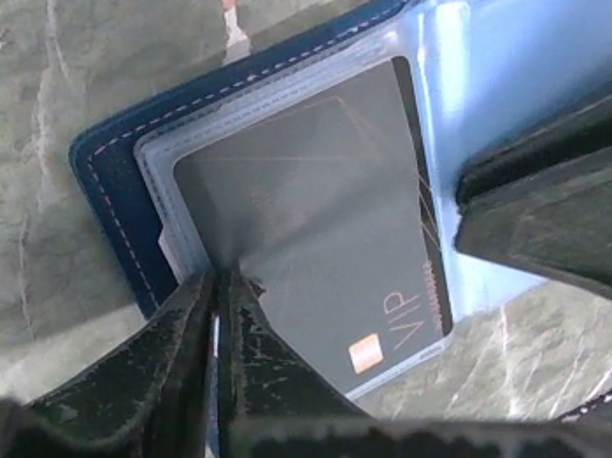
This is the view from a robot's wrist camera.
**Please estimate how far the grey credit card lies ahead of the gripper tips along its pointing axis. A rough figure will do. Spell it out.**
two centimetres

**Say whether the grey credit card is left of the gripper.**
no

